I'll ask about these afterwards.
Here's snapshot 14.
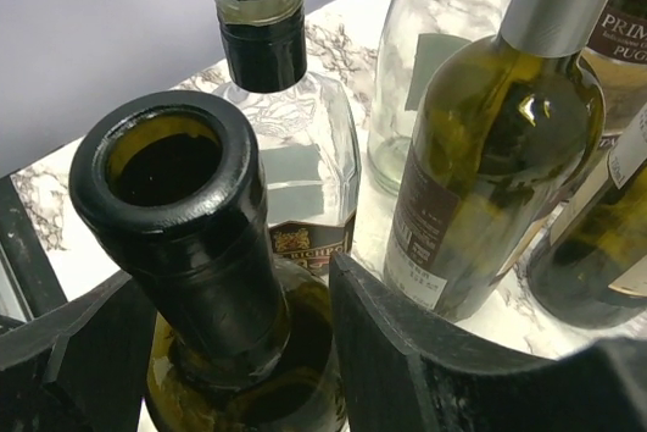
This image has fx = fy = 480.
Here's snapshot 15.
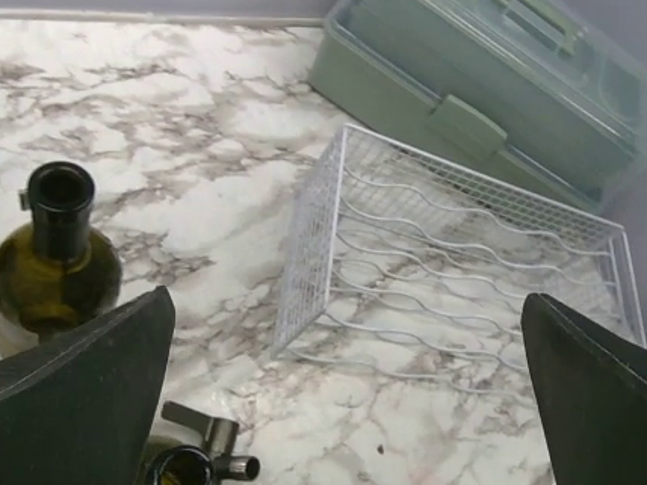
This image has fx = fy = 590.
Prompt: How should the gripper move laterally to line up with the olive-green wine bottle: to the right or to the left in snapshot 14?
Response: Right

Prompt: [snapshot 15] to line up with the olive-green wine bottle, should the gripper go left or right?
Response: Left

